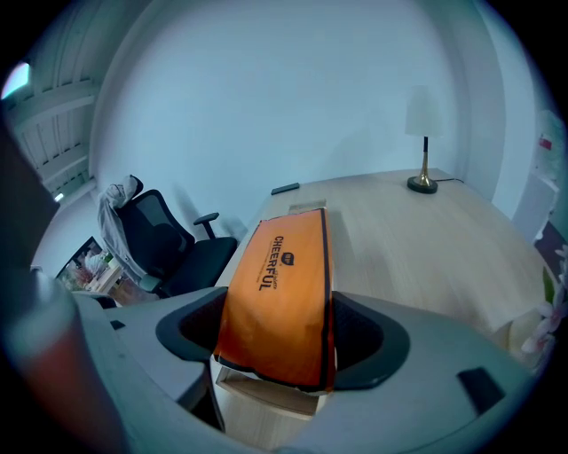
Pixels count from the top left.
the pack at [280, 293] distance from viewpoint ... 3.8 inches.
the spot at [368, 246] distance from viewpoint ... 10.7 inches.
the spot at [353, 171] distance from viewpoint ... 24.6 inches.
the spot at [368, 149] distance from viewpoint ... 21.4 inches.
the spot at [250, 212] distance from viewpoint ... 35.2 inches.
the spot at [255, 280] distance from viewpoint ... 4.0 inches.
